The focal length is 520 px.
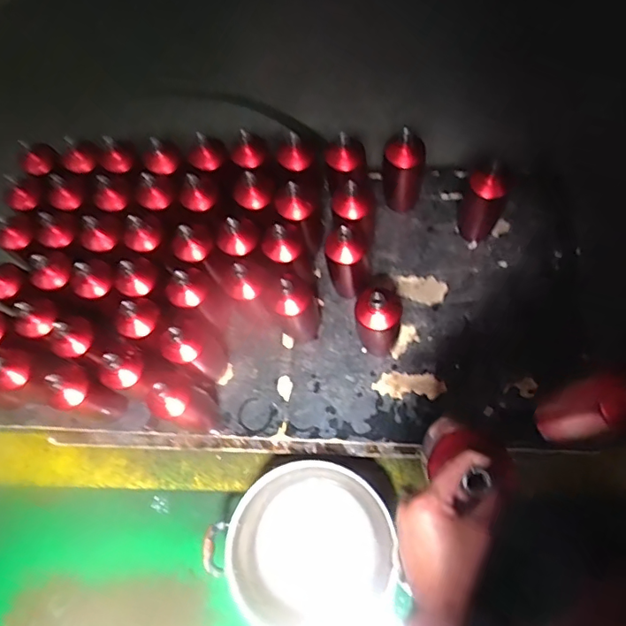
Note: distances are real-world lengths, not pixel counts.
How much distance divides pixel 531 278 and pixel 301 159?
539mm

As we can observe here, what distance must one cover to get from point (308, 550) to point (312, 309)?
19.75 inches

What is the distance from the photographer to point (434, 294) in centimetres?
107.4

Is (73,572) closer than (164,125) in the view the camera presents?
Yes

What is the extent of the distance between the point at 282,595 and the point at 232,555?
0.13 metres

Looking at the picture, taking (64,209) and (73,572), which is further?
(73,572)

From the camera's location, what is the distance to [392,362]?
102.3 centimetres

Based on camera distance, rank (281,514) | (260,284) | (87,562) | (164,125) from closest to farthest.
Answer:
(260,284) → (281,514) → (87,562) → (164,125)

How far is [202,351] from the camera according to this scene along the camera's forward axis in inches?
39.94

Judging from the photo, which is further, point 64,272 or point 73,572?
point 73,572

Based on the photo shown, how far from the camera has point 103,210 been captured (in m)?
1.02

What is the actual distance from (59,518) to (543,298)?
1.27 meters

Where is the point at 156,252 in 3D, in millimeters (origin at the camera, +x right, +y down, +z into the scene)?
(-313, -121, 1035)

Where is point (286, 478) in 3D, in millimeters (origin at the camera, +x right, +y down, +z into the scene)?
(-55, 347, 1083)

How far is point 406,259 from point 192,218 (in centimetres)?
46.3

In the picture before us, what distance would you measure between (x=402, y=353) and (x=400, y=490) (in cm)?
39.8

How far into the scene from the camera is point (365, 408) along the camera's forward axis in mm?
995

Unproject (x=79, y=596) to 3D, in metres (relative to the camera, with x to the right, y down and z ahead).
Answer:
(-0.560, 0.678, 1.240)

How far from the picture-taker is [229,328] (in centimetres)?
109.2

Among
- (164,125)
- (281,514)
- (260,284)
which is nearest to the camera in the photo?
(260,284)

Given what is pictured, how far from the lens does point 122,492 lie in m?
1.31

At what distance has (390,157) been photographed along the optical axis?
3.314 ft

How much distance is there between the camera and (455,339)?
1038mm
